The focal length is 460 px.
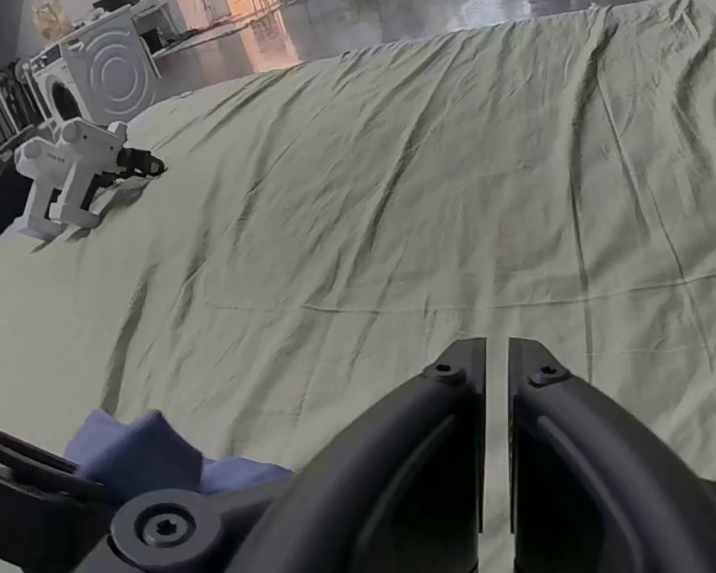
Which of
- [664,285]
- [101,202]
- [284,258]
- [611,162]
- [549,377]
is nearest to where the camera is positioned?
[549,377]

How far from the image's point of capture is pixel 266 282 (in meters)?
0.464

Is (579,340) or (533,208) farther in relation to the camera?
(533,208)

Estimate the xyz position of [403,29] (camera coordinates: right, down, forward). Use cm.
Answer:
(27.4, -193.6, 310.4)

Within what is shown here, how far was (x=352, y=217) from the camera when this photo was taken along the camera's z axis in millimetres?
491

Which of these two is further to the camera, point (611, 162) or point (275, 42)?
point (275, 42)

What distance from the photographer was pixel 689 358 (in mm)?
242

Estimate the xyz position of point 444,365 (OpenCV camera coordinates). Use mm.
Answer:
(18, 17, 99)

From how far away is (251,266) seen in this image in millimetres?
493

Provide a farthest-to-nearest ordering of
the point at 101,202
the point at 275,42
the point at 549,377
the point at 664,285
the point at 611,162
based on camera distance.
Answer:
the point at 275,42 → the point at 101,202 → the point at 611,162 → the point at 664,285 → the point at 549,377

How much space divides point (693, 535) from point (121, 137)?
95.8cm

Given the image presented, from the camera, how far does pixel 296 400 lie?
0.353 m

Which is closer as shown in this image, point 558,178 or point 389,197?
point 558,178

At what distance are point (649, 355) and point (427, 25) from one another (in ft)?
11.113

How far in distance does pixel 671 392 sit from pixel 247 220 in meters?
0.488

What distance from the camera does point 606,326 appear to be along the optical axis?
0.287m

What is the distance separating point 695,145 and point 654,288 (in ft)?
0.649

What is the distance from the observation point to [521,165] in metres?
0.443

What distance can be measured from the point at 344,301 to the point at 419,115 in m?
0.335

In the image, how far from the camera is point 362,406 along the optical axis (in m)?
0.327

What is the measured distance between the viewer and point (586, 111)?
470 mm

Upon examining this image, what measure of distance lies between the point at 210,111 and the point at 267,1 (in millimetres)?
6624

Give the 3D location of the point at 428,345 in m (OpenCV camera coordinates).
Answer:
(0.051, 0.045, 0.341)
